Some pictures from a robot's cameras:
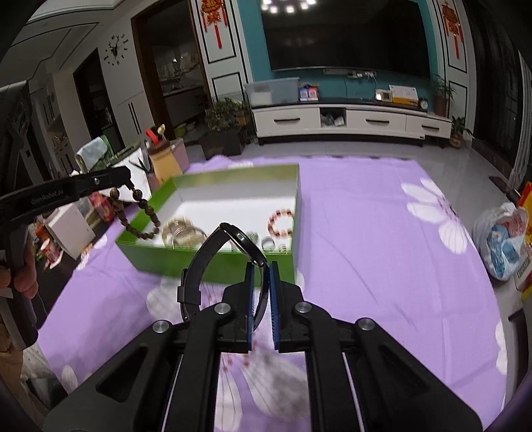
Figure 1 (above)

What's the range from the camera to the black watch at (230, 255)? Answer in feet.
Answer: 0.7 feet
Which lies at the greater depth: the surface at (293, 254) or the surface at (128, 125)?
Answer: the surface at (128, 125)
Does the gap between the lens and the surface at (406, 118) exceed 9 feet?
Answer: nope
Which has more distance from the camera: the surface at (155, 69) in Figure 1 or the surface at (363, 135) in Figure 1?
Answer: the surface at (155, 69) in Figure 1
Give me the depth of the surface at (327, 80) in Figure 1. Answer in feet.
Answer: 5.3 feet
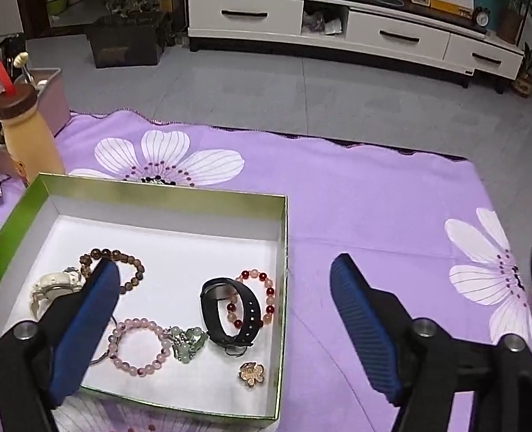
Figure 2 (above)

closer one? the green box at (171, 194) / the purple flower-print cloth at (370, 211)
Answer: the green box
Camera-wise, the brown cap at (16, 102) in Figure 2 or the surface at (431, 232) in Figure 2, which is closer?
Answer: the brown cap at (16, 102) in Figure 2
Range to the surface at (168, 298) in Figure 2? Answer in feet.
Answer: 1.1 feet
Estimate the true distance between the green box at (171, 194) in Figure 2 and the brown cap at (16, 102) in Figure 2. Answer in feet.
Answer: 0.7 feet
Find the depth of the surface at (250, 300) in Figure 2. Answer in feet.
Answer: 0.9 feet
